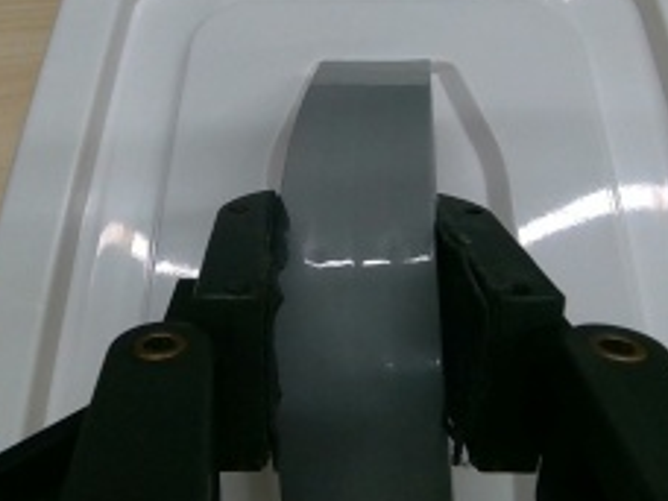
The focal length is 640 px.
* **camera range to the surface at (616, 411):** 6.4 cm
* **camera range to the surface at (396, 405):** 8.4 cm
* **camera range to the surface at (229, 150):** 18.0 cm
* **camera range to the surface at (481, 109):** 19.3 cm
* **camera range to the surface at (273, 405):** 8.3 cm
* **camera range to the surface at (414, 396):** 8.5 cm
